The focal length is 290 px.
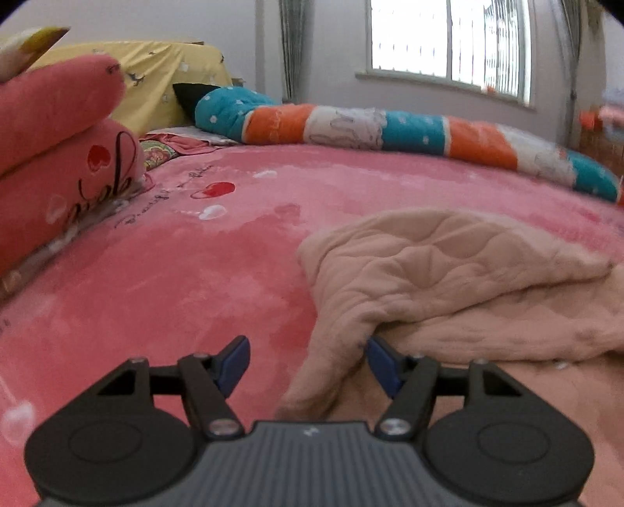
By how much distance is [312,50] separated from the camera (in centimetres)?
181.3

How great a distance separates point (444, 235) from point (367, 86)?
7.234ft

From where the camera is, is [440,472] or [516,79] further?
[516,79]

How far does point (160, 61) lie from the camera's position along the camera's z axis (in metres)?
0.88

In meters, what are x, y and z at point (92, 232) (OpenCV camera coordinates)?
(-0.384, -0.078, 0.412)

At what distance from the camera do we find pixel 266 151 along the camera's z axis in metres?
0.77

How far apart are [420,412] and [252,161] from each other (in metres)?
0.70

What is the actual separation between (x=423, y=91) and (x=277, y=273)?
219.6 centimetres

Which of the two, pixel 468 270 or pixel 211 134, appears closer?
pixel 468 270

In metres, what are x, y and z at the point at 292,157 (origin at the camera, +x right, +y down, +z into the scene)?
(-0.042, -0.292, 0.682)

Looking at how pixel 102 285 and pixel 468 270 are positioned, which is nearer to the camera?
pixel 468 270

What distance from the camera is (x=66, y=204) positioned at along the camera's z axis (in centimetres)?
33.2

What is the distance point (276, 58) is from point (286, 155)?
180.9cm

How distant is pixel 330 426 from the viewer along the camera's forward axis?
6.2 cm

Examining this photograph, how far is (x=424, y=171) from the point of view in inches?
24.03

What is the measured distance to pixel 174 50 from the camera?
3.052 feet

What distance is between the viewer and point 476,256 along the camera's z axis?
20.2 cm

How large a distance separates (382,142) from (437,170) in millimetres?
249

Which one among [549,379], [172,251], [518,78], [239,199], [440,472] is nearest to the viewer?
[440,472]

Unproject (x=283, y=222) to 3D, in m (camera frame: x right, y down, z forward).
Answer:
(-0.036, -0.074, 0.394)

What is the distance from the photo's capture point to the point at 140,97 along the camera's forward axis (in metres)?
0.85

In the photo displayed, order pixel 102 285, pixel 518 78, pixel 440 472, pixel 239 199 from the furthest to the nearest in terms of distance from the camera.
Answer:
pixel 518 78
pixel 239 199
pixel 102 285
pixel 440 472

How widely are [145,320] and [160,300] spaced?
32mm
